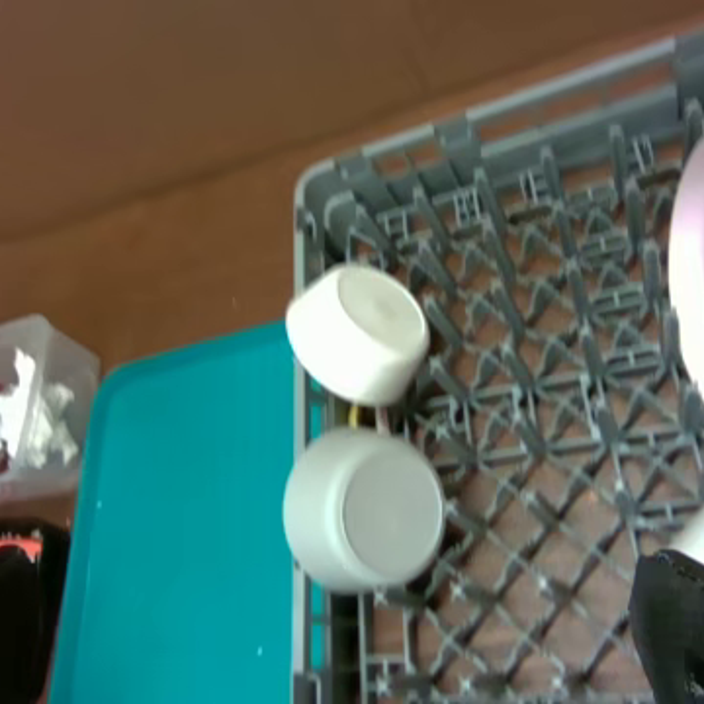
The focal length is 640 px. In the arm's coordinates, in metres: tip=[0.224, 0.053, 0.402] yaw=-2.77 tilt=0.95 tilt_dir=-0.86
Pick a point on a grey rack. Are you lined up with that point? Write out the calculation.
Grey rack: at (564, 478)
Where the gripper would land, going straight down: (588, 634)
Error right in the picture ≈ -0.001 m
Error up in the picture ≈ 0.107 m
Picture right, in the arm's axes = (cos(yaw), sin(yaw)) = (cos(-2.77), sin(-2.77)) = (-0.932, -0.363)
Picture up, in the arm's axes = (-sin(yaw), cos(yaw)) = (0.363, -0.932)
Move = error right × picture right + error up × picture up = -0.001 × (-0.932, -0.363) + 0.107 × (0.363, -0.932) = (0.040, -0.099) m
Goal = tip + move = (0.224, 0.053) + (0.040, -0.099) = (0.264, -0.046) m
Length of the move = √(0.040² + (-0.099)²) = 0.107 m
Lined up (within 0.02 m)? 0.107 ≥ 0.02, so no
